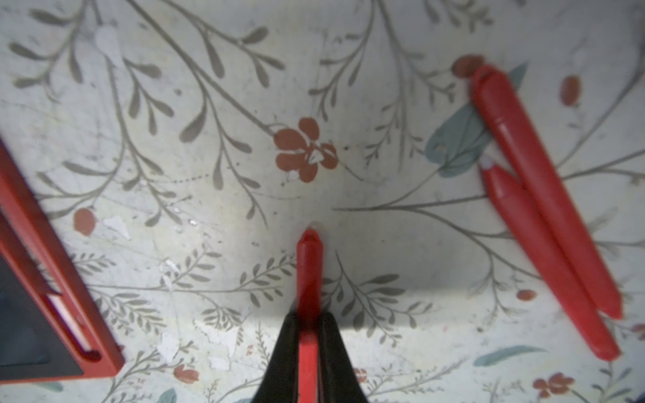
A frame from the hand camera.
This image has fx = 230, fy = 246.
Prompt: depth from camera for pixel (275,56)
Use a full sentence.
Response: Pixel (275,56) lies at roughly 2.4 in from the camera.

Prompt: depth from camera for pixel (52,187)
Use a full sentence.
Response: Pixel (52,187) lies at roughly 2.9 in from the camera.

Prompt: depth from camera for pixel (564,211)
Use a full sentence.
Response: Pixel (564,211) lies at roughly 2.9 in from the camera.

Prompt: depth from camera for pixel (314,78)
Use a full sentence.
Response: Pixel (314,78) lies at roughly 2.4 in from the camera.

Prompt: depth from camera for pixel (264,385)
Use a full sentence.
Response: Pixel (264,385) lies at roughly 2.4 in from the camera.

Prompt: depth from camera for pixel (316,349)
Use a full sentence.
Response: Pixel (316,349) lies at roughly 3.7 in from the camera.

